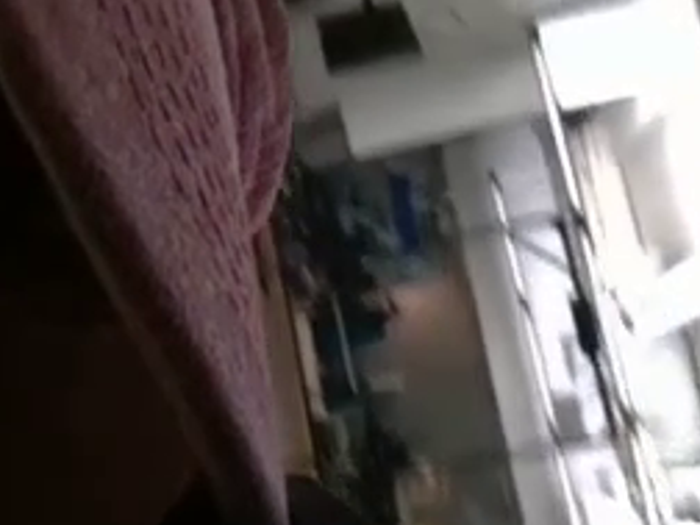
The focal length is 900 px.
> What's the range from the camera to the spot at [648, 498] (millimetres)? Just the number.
3843
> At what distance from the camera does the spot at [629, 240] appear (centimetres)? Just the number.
404.9
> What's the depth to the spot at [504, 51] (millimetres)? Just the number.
4102
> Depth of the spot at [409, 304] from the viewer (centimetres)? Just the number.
385.8
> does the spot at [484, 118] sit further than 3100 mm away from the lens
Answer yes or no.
yes
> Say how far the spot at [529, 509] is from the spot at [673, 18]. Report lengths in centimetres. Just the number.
204.3
